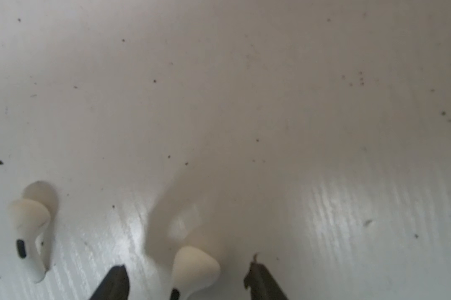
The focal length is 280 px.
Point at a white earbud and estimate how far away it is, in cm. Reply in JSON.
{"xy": [31, 216], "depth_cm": 10.5}
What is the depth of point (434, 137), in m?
0.09
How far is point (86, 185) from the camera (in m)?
0.11
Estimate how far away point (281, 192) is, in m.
0.10
